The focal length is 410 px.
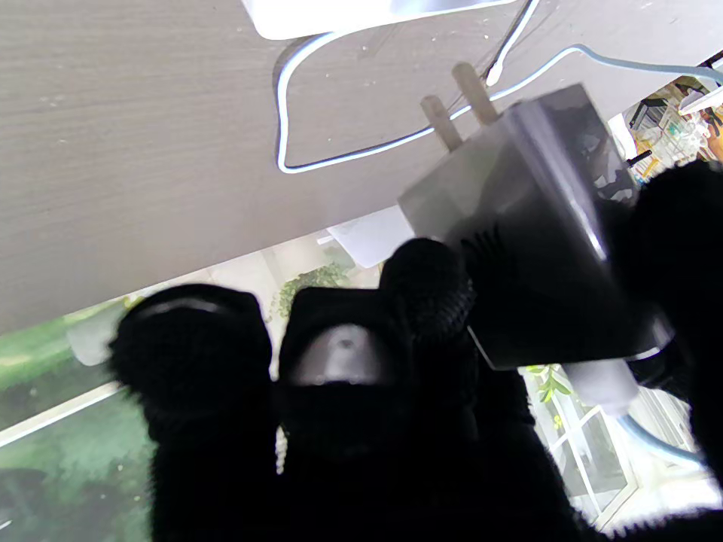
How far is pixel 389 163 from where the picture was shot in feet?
1.351

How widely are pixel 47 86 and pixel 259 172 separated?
0.504 feet

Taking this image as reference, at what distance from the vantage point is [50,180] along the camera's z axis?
20.2cm

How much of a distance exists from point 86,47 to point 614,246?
0.543ft

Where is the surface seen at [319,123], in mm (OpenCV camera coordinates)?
(-26, -93, 262)

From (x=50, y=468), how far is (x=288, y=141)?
1.209 ft

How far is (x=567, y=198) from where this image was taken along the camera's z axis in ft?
0.244

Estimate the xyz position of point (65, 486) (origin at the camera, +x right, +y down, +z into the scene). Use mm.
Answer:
(-266, 195, 393)

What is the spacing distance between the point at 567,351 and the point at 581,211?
31mm

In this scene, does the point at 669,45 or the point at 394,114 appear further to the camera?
the point at 669,45

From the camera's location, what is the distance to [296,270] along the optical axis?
0.535m

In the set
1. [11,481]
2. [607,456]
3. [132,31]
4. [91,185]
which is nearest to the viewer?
[132,31]

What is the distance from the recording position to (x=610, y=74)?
0.428m

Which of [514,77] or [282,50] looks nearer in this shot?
[282,50]

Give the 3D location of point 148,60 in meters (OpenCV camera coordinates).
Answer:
(-0.078, -0.077, 0.156)

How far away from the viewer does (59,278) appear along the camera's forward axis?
327mm

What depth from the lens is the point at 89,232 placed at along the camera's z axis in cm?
27.4

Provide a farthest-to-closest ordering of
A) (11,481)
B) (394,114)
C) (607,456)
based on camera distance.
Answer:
1. (607,456)
2. (11,481)
3. (394,114)

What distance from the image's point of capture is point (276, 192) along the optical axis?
13.84 inches

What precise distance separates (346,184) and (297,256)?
0.524 feet

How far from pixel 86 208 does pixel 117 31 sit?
0.135 metres

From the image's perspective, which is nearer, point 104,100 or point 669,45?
point 104,100

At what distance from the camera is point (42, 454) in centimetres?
39.0
